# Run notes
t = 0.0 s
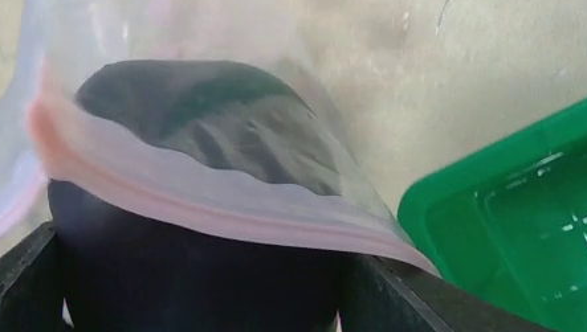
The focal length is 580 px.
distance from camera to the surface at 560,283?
10.7 inches
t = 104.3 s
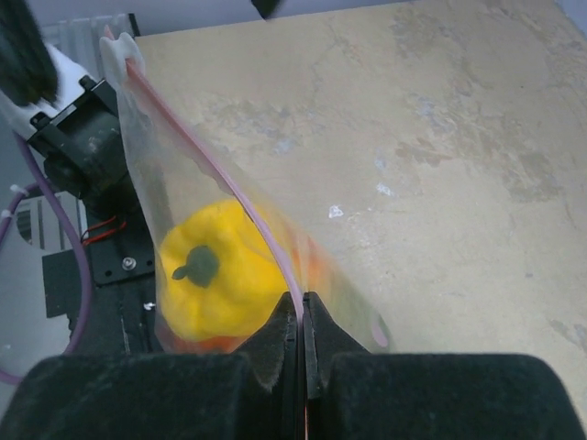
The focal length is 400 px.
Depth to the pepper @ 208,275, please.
7.6 inches
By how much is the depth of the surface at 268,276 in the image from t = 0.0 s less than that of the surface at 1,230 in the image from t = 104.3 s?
11.6 inches
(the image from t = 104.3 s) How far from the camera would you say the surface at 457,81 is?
22.5 inches
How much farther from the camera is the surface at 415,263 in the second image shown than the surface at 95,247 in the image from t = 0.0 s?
12.8 inches
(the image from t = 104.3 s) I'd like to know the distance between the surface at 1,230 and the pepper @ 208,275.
13.3 inches
